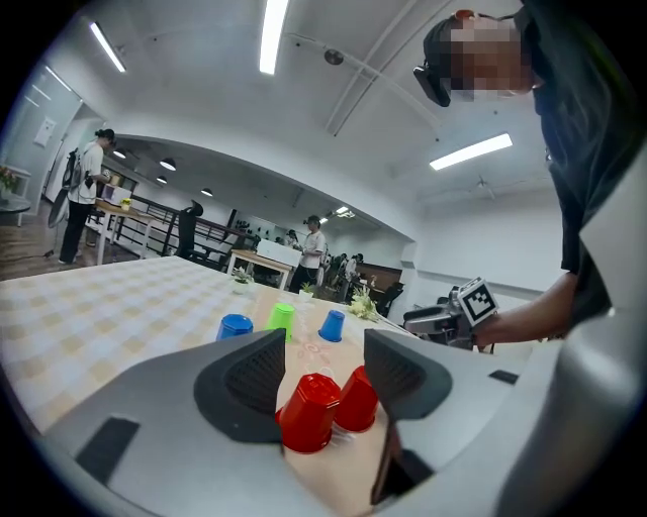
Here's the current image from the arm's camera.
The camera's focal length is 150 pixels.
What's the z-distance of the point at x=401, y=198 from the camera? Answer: 3.205 meters.
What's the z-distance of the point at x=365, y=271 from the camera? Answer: 5.101 meters.
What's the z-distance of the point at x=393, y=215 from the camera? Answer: 3.123 meters.
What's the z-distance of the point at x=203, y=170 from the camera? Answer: 4.263 meters.
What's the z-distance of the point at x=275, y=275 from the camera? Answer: 3.437 meters.
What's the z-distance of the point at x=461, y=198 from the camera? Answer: 2.552 meters.
